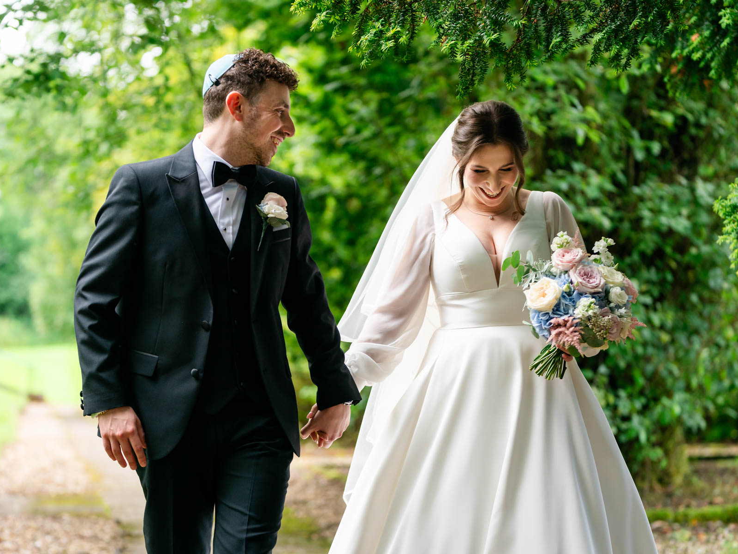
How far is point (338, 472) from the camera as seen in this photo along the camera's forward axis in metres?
8.20

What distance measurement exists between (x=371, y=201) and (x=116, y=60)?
2.54m

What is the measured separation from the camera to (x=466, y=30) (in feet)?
8.93

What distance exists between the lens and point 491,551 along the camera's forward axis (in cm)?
270

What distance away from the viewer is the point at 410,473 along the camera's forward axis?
294 centimetres

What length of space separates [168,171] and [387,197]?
3845mm

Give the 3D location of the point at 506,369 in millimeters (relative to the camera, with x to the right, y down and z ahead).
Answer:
(533, 356, 2965)

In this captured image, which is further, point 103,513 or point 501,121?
point 103,513

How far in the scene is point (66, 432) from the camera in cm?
1247

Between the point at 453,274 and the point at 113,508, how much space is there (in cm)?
476

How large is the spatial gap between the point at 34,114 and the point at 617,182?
5.87 m

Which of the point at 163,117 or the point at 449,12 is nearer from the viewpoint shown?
the point at 449,12

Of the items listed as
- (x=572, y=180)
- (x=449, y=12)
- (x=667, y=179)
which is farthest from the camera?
(x=667, y=179)

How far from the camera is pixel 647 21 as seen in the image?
2.68m

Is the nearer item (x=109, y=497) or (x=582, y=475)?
(x=582, y=475)

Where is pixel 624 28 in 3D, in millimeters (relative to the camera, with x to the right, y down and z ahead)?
(899, -873, 2705)

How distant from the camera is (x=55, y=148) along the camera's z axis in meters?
9.09

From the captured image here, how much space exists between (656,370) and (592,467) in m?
3.62

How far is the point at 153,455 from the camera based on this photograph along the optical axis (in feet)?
7.87

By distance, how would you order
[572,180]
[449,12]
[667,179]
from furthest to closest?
[667,179] > [572,180] > [449,12]

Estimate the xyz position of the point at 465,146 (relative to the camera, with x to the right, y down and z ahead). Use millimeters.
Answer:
(392, -533, 3118)

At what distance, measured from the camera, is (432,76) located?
6.25m

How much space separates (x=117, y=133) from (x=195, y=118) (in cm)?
91
